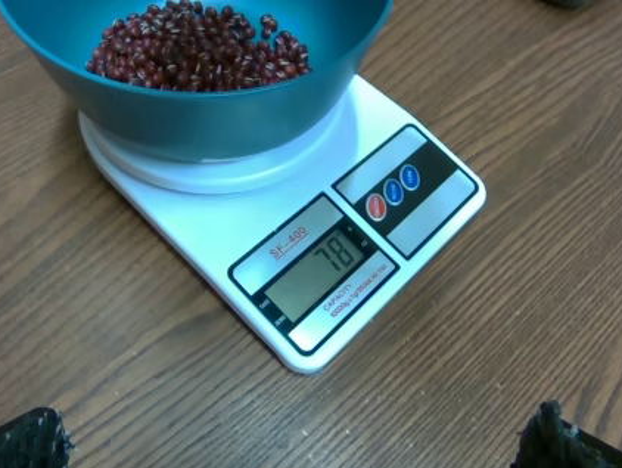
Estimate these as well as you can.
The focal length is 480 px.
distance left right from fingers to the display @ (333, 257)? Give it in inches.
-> Right 0.6 in
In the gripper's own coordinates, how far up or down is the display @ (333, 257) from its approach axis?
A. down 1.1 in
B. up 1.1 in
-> A. down 1.1 in
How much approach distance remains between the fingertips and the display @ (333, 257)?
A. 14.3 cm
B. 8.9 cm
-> A. 14.3 cm
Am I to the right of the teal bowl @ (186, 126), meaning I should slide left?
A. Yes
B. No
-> A. Yes
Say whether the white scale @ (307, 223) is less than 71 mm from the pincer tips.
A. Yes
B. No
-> B. No
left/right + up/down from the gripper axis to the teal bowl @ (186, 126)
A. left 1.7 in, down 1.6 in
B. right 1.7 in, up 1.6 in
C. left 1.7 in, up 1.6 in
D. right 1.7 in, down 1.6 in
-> C. left 1.7 in, up 1.6 in
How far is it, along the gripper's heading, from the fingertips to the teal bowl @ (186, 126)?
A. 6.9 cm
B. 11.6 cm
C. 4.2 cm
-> B. 11.6 cm
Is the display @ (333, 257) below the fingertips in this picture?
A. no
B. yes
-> A. no
